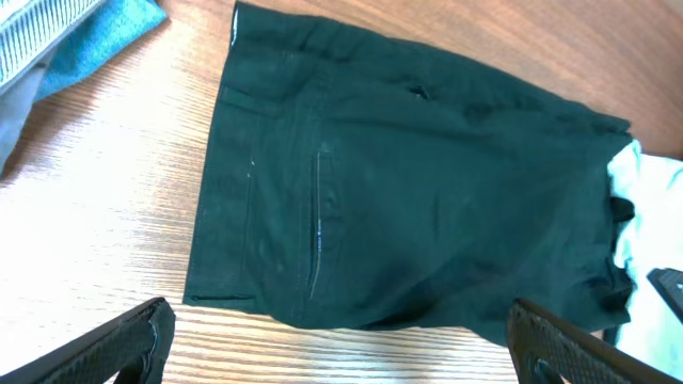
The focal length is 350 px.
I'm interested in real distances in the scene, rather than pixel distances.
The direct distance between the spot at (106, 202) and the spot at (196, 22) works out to 151 mm.
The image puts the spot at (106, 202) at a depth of 250 mm.
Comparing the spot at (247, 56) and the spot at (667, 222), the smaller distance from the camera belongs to the spot at (247, 56).
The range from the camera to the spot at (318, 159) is 294 mm.
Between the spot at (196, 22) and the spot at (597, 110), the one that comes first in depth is the spot at (196, 22).
